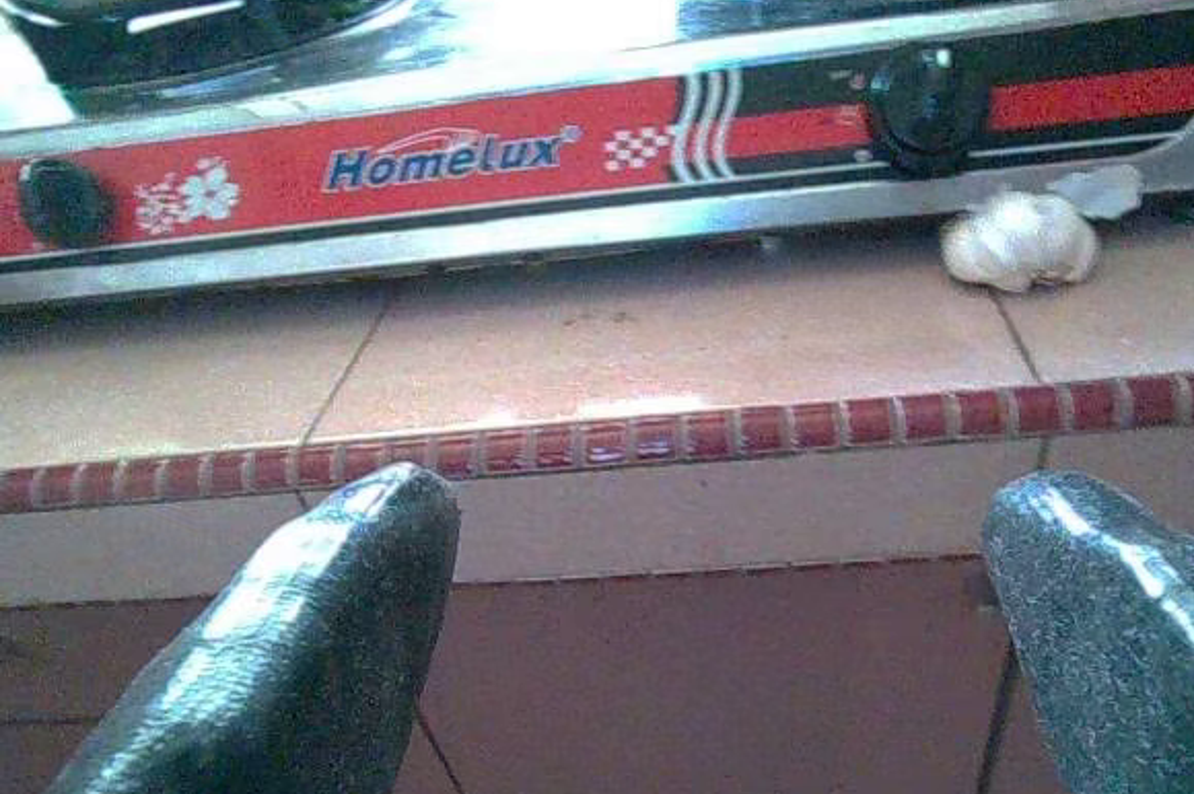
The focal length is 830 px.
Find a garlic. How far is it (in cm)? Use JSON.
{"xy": [1020, 237], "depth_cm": 31.6}
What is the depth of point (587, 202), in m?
0.356
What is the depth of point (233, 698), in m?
0.058
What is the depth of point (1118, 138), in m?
0.324
